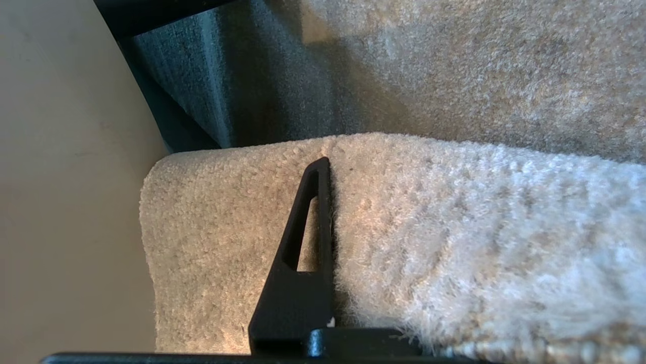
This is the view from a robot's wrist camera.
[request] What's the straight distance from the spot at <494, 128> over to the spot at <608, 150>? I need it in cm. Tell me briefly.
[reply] Close to 8.1 cm.
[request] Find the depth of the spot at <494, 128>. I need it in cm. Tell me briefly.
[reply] I'd say 27.7 cm.
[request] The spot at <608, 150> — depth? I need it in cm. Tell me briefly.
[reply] Roughly 22.4 cm from the viewpoint.
